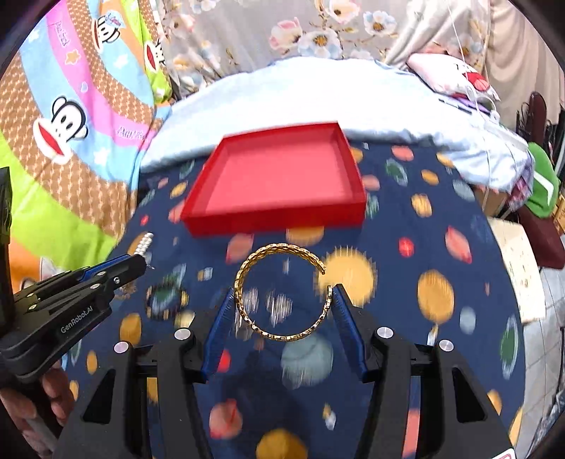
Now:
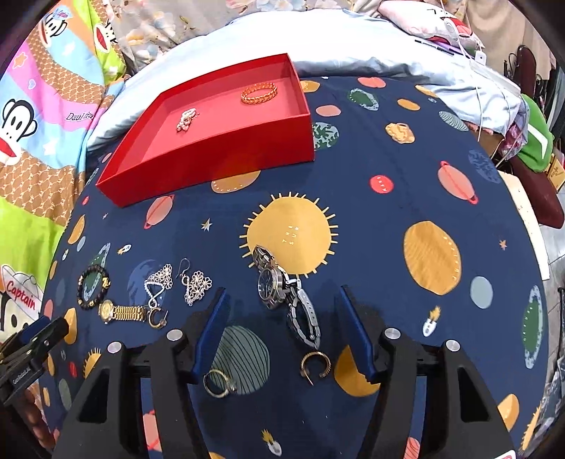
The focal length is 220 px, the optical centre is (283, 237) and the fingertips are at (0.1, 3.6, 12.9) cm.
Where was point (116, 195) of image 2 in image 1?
[195, 228]
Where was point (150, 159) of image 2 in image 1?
[239, 211]
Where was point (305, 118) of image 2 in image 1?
[362, 200]
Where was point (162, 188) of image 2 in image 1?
[236, 229]
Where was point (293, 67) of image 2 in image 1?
[345, 139]
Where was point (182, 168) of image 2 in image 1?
[259, 219]
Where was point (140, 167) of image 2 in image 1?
[227, 214]
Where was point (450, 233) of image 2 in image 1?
[449, 280]
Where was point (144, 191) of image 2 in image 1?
[220, 229]
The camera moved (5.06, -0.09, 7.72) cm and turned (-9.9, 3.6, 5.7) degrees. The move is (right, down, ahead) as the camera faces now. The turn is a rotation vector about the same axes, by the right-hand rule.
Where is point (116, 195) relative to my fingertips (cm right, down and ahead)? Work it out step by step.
In image 1: (195, 228)
Lens distortion: too large to triangulate
Estimated depth ≈ 19.4 cm
Right of the camera ≈ -19.3 cm
Down from the camera ≈ -4.9 cm
Offset = (right, down, depth) - fingertips = (-19.3, -4.9, 19.4) - (0.1, 3.6, 12.9) = (-19.4, -8.5, 6.5) cm
Would the fingertips close on that exact spot? no
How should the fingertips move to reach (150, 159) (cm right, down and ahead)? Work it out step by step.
In image 1: (239, 211)
Lens distortion: too large to triangulate
Estimated depth ≈ 16.2 cm
Right of the camera ≈ -12.0 cm
Down from the camera ≈ -7.1 cm
Offset = (right, down, depth) - fingertips = (-12.0, -7.1, 16.2) - (0.1, 3.6, 12.9) = (-12.1, -10.7, 3.3) cm
Would the fingertips close on that exact spot? no
